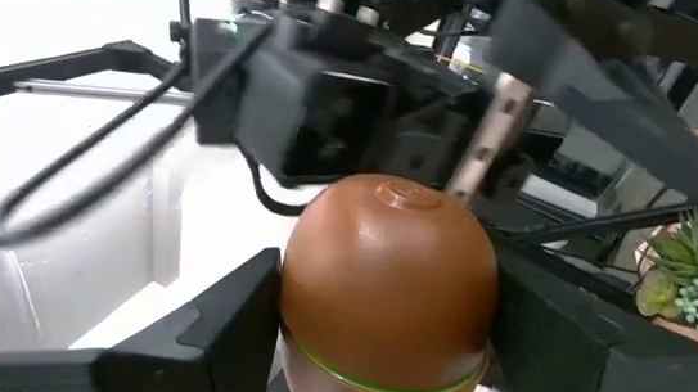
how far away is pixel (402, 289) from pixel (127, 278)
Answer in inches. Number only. 140.9
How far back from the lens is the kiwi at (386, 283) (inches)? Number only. 3.2
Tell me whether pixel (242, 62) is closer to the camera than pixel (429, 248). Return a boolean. false
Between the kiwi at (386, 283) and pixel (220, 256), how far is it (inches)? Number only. 141.1
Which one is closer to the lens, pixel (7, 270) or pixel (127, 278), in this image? pixel (7, 270)
